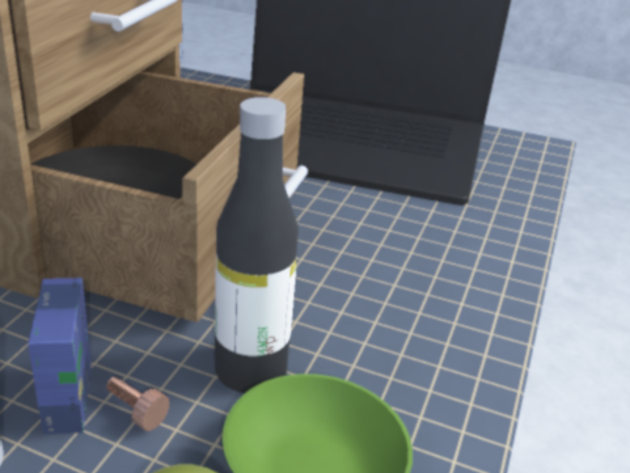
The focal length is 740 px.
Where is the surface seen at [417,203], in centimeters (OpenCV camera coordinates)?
(11.6, -3.8, 87.1)

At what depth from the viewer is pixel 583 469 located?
1581mm

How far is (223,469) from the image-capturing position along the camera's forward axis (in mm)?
518

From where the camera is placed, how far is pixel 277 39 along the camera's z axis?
107.4 centimetres

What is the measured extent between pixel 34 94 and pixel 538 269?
0.513 metres

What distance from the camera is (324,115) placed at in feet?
3.412

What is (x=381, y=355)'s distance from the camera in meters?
0.639

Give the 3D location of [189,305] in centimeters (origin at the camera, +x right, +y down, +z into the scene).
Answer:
(-10.8, 6.0, 62.7)

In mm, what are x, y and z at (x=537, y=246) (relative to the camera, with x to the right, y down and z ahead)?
(232, 11, 811)

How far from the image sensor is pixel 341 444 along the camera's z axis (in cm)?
54.4

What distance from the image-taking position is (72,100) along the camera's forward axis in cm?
61.8

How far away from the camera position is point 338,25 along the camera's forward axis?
41.15 inches

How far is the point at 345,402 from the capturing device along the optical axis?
1.835 ft
